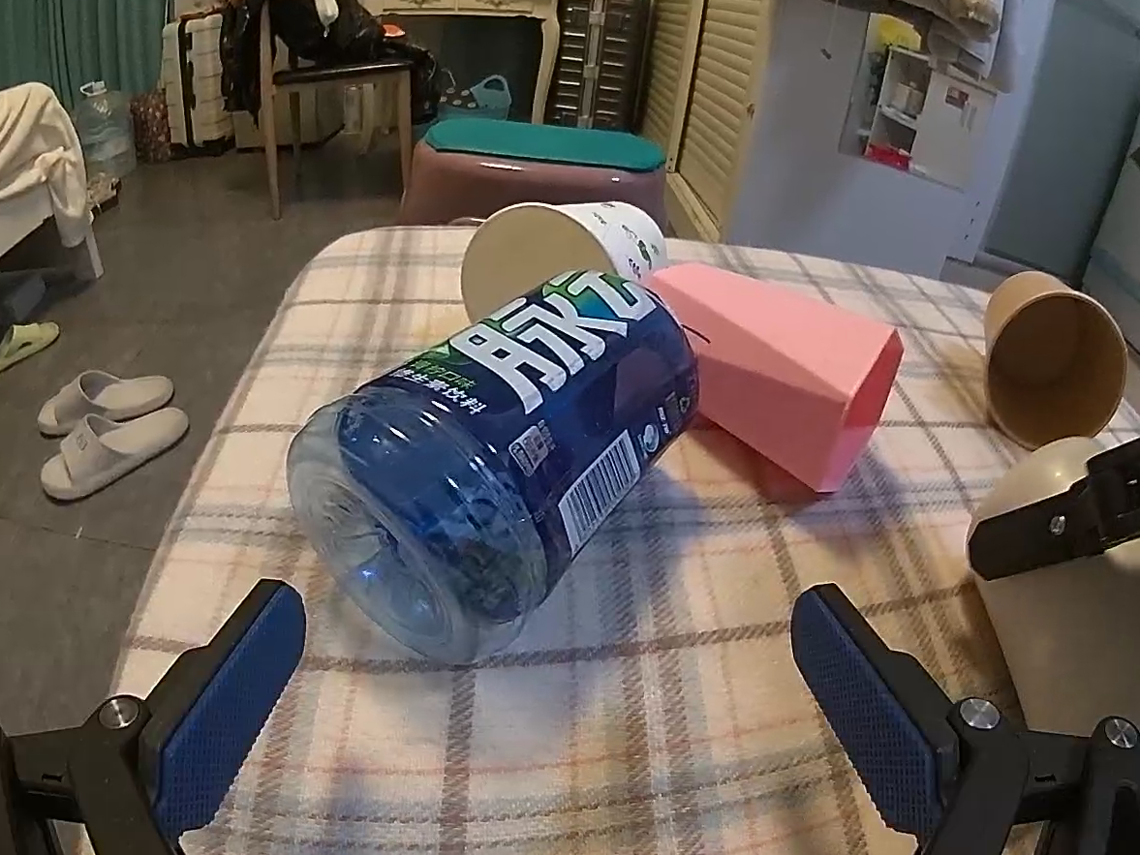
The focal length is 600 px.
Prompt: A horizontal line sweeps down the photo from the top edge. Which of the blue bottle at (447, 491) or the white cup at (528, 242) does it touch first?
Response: the white cup

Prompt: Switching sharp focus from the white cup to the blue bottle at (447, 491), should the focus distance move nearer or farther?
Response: nearer

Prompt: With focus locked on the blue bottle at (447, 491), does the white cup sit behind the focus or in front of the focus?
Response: behind the focus

